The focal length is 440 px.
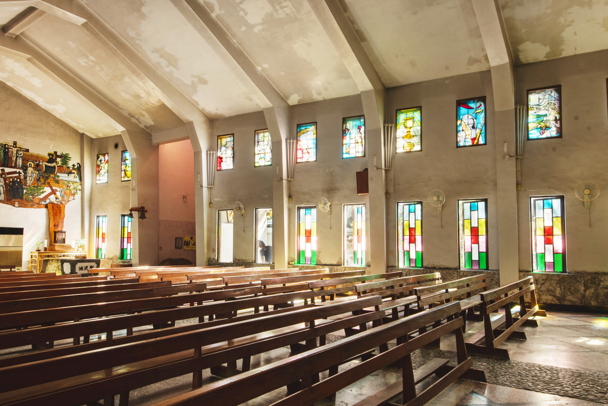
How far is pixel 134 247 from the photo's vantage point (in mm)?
14621

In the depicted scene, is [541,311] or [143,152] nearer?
[541,311]

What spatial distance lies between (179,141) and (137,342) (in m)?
14.6

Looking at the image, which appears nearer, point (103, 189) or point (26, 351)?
point (26, 351)

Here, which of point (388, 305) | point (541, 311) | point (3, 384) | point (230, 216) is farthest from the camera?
point (230, 216)

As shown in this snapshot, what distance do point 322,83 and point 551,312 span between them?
729 centimetres

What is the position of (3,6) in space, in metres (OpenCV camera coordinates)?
(-6.45, -4.19, 9.27)

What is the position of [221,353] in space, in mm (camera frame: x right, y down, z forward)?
(-438, 794, 2290)

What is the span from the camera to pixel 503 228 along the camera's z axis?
31.4ft

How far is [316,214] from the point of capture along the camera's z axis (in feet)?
39.8

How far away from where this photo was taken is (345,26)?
972 centimetres

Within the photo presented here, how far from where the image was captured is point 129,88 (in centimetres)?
1338

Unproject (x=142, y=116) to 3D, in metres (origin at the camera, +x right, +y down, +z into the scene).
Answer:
(-5.36, -2.86, 14.52)

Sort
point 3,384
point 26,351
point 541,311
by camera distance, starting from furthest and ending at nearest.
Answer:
point 541,311 → point 26,351 → point 3,384

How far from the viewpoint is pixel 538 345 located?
5.41 metres

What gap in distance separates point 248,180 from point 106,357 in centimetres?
1148

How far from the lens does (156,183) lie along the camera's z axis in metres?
15.4

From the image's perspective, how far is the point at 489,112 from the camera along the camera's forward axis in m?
10.2

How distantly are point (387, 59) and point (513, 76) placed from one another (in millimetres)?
2684

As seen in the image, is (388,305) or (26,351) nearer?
(388,305)

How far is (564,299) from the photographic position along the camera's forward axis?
9033 millimetres

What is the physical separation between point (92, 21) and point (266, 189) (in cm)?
632

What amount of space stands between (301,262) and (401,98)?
4.97 meters
